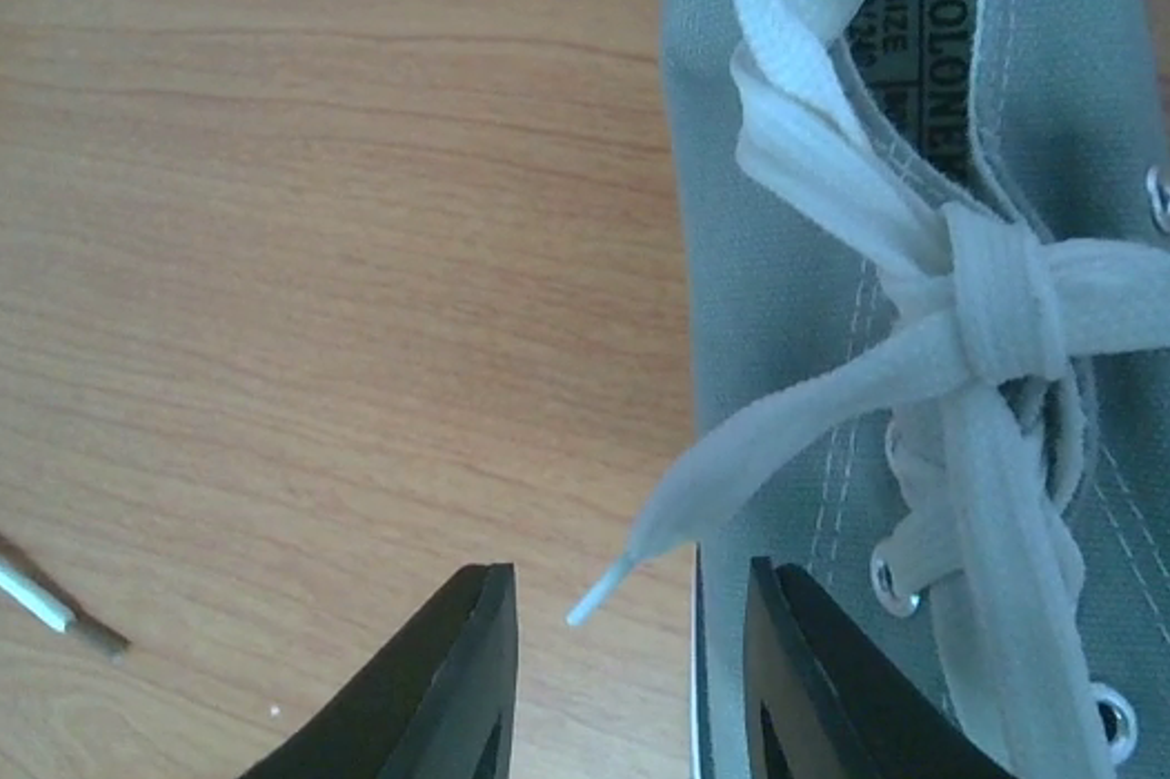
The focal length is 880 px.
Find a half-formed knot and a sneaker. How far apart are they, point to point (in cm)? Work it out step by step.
Half-formed knot: at (1006, 294), depth ≈ 8.3 cm
Sneaker: at (966, 415), depth ≈ 8.7 cm
Gap in the image plane ≈ 1.2 cm
Depth gap = 8.7 − 8.3 = 0.4 cm
Distance = √(gap in the image plane² + depth gap²) = √(1.2² + 0.4²) = 1.3 cm
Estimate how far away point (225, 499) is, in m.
0.21
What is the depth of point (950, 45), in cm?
11.6
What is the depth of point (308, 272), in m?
0.21
